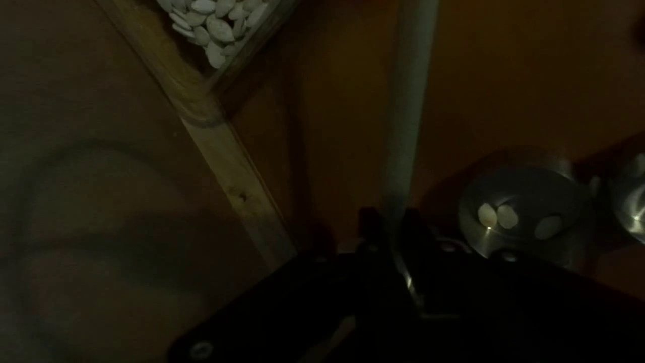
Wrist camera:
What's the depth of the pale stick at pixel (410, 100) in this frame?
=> Maybe 13.2 centimeters.
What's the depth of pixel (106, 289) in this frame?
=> Maybe 22.4 centimeters.
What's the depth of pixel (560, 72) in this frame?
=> Maybe 20.6 centimeters.
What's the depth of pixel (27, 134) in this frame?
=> Maybe 21.3 centimeters.
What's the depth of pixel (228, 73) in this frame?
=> Maybe 27.1 centimeters.
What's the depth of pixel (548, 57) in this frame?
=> Maybe 20.6 centimeters.
